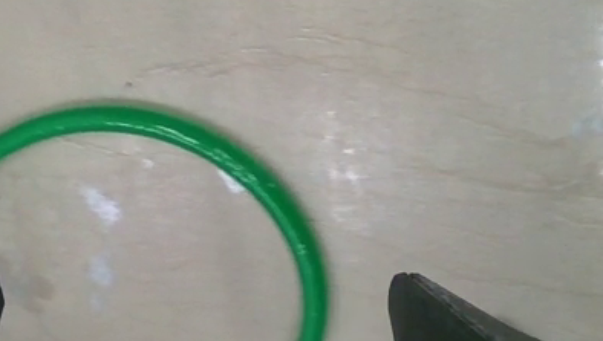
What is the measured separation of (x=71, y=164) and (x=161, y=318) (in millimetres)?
91

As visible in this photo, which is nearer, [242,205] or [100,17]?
[100,17]

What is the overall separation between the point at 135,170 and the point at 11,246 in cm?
8.5

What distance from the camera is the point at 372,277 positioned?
30.7 cm

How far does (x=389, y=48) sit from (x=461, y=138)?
1.90 inches

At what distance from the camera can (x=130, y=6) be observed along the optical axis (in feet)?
0.911

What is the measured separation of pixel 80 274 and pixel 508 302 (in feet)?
0.675

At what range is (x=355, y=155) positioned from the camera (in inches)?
11.39

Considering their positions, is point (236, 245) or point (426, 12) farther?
point (236, 245)

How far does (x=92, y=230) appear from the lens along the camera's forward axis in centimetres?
31.6

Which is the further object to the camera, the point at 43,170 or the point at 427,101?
the point at 43,170

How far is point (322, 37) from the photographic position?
27.4 cm

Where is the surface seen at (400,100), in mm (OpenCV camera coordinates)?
(40, -29, 279)

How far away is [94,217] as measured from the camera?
31.4 centimetres

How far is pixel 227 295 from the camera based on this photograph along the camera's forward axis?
0.320 metres

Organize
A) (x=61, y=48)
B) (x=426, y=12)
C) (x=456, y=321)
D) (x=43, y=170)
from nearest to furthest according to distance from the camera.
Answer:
(x=456, y=321)
(x=426, y=12)
(x=61, y=48)
(x=43, y=170)

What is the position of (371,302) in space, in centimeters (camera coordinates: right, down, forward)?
(3.1, 6.1, 31.2)

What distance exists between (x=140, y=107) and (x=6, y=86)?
0.218 feet

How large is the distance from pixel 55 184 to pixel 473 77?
0.197 metres

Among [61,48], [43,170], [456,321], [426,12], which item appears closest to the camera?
[456,321]

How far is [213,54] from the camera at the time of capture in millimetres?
281

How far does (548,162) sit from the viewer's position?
281 millimetres

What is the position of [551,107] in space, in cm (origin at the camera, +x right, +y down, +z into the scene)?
(9.8, -2.5, 27.4)
